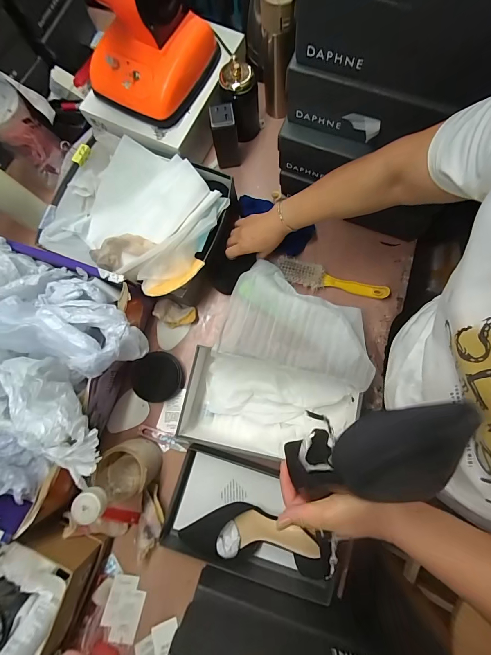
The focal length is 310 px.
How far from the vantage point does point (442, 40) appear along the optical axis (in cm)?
32.8

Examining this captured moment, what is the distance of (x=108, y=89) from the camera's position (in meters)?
0.54

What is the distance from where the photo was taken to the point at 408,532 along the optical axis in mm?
317

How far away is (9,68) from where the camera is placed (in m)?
0.63

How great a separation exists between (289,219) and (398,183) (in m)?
0.18

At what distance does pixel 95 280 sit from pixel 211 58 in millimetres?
482

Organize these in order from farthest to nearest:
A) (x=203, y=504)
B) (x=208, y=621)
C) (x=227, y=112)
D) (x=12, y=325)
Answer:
(x=203, y=504) > (x=227, y=112) > (x=208, y=621) > (x=12, y=325)

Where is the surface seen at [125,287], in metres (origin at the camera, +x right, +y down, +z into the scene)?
(-0.193, -0.068, 0.515)

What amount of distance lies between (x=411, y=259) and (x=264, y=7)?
0.52m

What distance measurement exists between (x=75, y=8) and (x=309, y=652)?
49.79 inches

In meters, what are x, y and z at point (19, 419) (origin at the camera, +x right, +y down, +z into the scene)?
(-0.314, 0.124, 0.472)

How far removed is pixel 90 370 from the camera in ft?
1.41

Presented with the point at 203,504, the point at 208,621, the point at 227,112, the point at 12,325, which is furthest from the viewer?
the point at 203,504

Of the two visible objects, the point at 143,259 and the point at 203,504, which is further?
the point at 203,504

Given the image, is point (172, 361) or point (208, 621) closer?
point (208, 621)

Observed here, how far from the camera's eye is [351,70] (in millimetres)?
364

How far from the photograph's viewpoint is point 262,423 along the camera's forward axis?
1.956 feet

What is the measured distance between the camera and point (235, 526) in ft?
1.92

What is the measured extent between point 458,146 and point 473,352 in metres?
0.19

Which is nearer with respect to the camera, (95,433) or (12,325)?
(12,325)

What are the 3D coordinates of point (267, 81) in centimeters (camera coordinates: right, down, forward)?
(5.4, -60.6, 70.9)

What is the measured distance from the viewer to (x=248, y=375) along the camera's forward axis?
598mm

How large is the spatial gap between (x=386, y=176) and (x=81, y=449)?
546 millimetres
